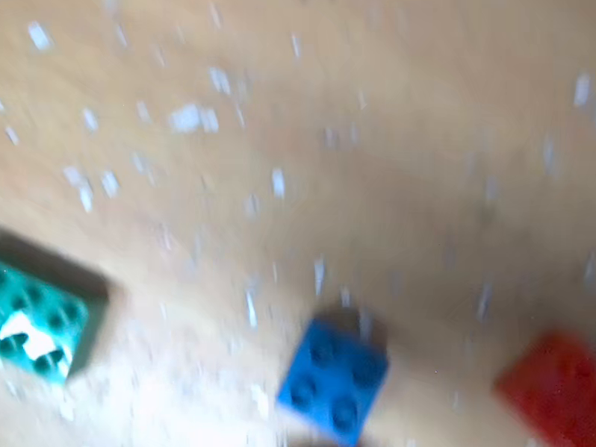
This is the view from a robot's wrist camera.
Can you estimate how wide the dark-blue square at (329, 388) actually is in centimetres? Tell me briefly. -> The dark-blue square at (329, 388): about 3.1 cm.
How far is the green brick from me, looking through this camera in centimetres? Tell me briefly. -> About 19.1 cm from the camera.
